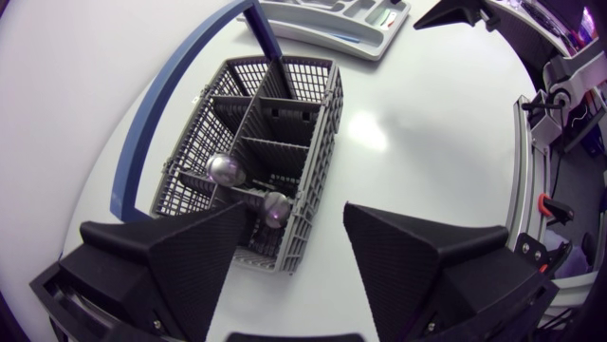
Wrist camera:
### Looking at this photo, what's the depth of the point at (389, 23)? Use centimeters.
The camera is 40.0 centimeters from the point at (389, 23).

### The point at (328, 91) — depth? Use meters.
Somewhere near 0.196 meters.

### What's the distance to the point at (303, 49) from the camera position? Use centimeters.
Roughly 41.1 centimeters from the viewpoint.

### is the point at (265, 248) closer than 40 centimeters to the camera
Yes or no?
yes

